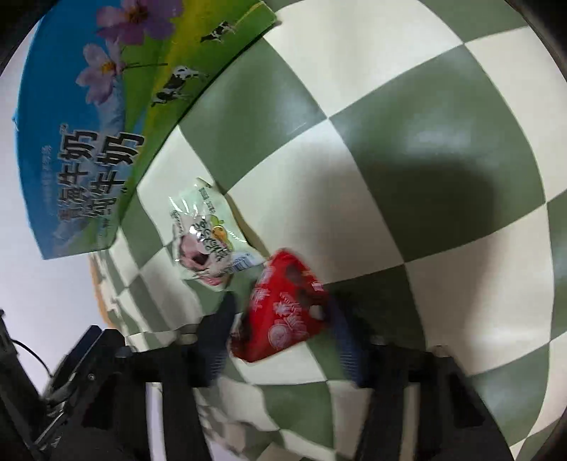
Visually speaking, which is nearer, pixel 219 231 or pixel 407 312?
pixel 407 312

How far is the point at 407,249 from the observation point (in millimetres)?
86

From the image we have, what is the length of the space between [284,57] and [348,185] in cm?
7.8

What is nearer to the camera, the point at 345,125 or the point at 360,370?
the point at 360,370

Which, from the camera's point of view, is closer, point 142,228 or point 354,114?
point 354,114

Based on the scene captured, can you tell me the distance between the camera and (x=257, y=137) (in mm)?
108

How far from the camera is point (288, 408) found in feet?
0.521

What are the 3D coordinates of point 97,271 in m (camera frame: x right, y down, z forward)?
(-0.467, 0.080, 0.403)

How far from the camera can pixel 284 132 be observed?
0.330 feet

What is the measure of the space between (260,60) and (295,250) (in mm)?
111

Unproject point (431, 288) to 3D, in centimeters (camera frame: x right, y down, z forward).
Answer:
(6.9, 2.2, 8.3)

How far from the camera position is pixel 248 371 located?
0.174 metres

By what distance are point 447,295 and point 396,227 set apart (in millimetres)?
42

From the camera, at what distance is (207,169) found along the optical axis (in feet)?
0.432

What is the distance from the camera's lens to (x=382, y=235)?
9.1 cm

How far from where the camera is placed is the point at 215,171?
12.9 centimetres

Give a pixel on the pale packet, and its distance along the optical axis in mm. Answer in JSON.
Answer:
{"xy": [206, 238], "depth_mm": 129}

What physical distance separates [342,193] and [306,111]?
4.4 cm
